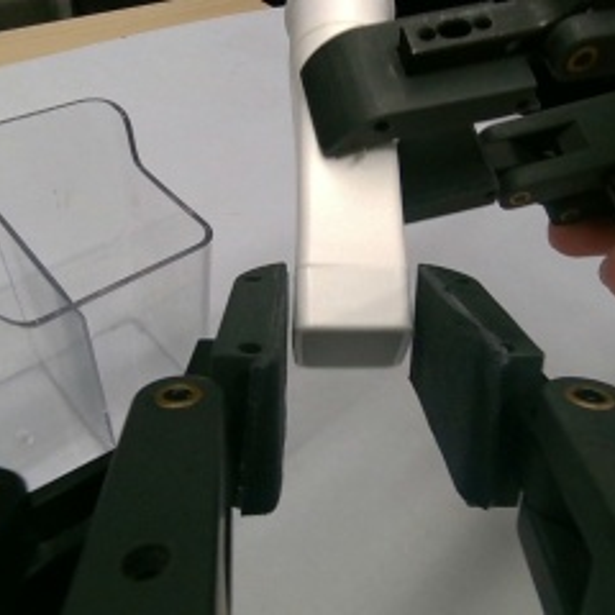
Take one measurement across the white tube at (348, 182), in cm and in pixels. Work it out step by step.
Real size ≈ 1.8 cm
Opposite edges: (299, 184), (399, 181)
Apparent size = √((399 − 299)² + (184 − 181)²) = 100 px
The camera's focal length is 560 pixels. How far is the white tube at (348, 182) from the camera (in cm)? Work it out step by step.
Distance from the camera = focal length × real size ÷ apparent size = 560 × 1.8 ÷ 100 = 10.1 cm
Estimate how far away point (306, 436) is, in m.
0.218
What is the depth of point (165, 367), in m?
0.182
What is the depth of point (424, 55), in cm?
10.0
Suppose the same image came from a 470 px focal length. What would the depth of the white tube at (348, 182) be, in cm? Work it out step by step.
Distance from the camera = focal length × real size ÷ apparent size = 470 × 1.8 ÷ 100 = 8.5 cm
